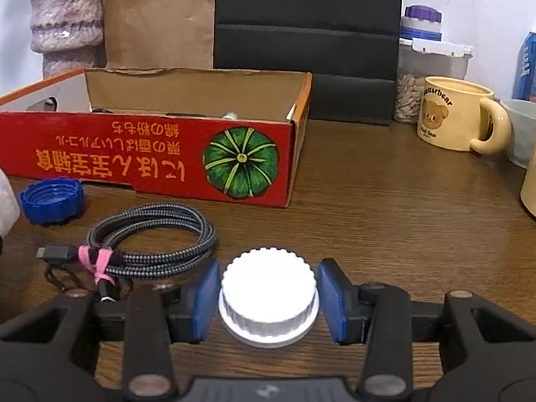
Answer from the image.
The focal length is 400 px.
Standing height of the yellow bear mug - 0.08 metres
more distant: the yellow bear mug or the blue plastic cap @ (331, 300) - the yellow bear mug
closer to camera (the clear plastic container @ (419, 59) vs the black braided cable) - the black braided cable
